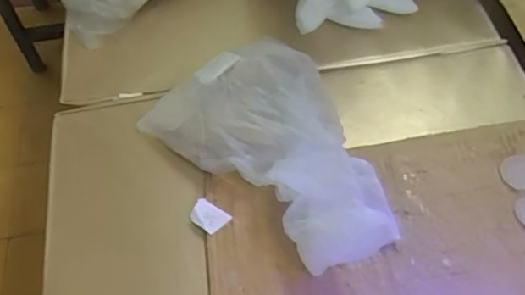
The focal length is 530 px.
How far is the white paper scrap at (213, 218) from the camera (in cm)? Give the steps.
Edge pixels: (197, 199), (229, 221)
True size ≈ 3.0 cm
Size in pixels = √((229 − 197)² + (221 − 199)²) = 39 px
Distance = focal length × true size ÷ size in pixels = 530 × 3.0 ÷ 39 = 40.8 cm
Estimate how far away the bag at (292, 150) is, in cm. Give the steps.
Edge pixels: (197, 71), (398, 239)
True size ≈ 20.8 cm
Size in pixels = √((398 − 197)² + (239 − 71)²) = 262 px
Distance = focal length × true size ÷ size in pixels = 530 × 20.8 ÷ 262 = 42.1 cm
